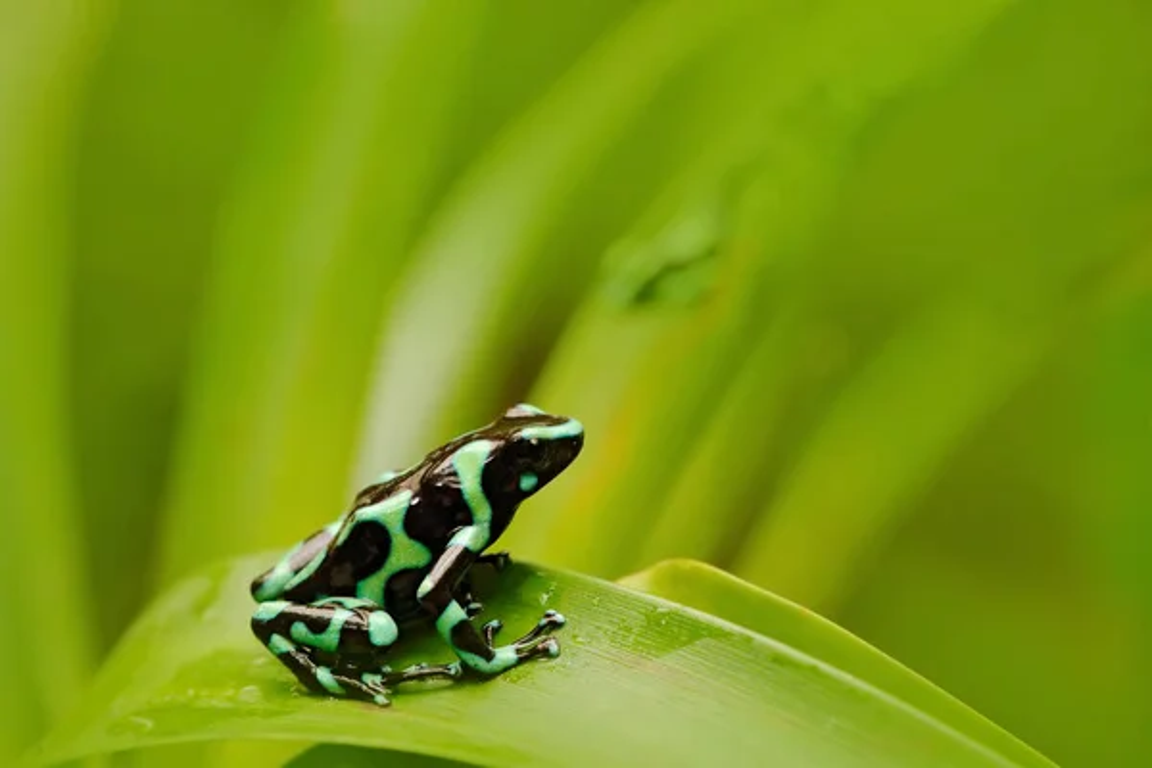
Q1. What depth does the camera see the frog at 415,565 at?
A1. 150 mm.

